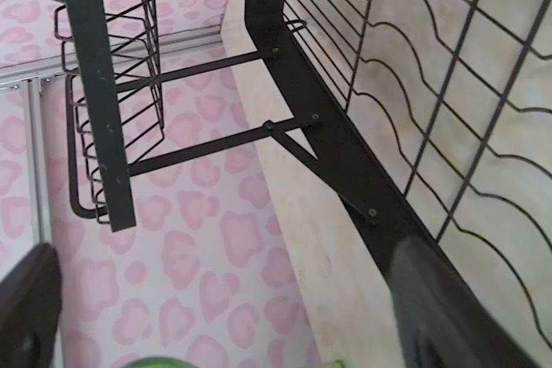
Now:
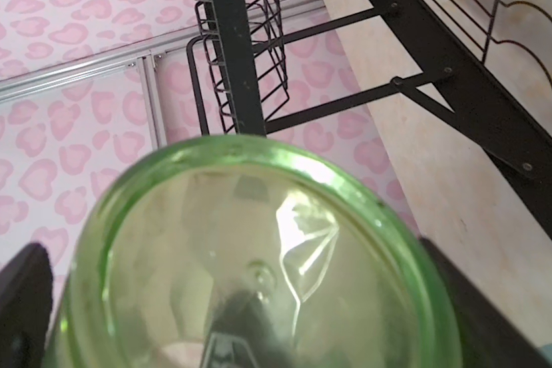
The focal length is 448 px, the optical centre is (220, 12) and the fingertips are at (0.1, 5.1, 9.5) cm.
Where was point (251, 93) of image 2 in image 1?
[114, 137]
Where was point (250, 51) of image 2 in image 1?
[115, 94]
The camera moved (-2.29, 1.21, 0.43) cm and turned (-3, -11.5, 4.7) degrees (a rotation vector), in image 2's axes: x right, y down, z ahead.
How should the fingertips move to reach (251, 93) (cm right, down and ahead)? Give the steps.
In image 1: (114, 137)
Lens distortion: small
Without the rotation = (114, 137) rotated by (3, 11.5, -4.7) degrees = (216, 114)
Disparity in x = 216 - 251 = -35 px
Pixels from centre = 216 - 220 = -4 px
Depth = (focal length * move right - pixels from centre * move ahead) / disparity = (448 * (-2.29) - (-4) * 0.43) / (-35) = (-1025.92 - (-1.72)) / (-35) = -1024.2 / (-35) = 29.3 cm
Right of the camera ~ 2.1 cm
Down from the camera ~ 5.0 cm
Offset = (right, down, depth) - fingertips = (2.1, 5.0, 29.3) - (0.1, 5.1, 9.5) = (2.0, -0.1, 19.8) cm
Between the fingers? no
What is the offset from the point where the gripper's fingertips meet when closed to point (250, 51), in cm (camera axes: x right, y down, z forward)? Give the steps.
In image 1: (115, 94)
Lens distortion: small
Without the rotation = (115, 94) rotated by (3, 11.5, -4.7) degrees = (213, 73)
Disparity in x = 213 - 250 = -37 px
Pixels from centre = 213 - 220 = -7 px
Depth = (focal length * move right - pixels from centre * move ahead) / disparity = (448 * (-2.29) - (-7) * 0.43) / (-37) = (-1025.92 - (-3.01)) / (-37) = -1022.91 / (-37) = 27.6 cm
Right of the camera ~ 1.9 cm
Down from the camera ~ 2.2 cm
Offset = (right, down, depth) - fingertips = (1.9, 2.2, 27.6) - (0.1, 5.1, 9.5) = (1.8, -2.9, 18.1) cm
Between the fingers? no
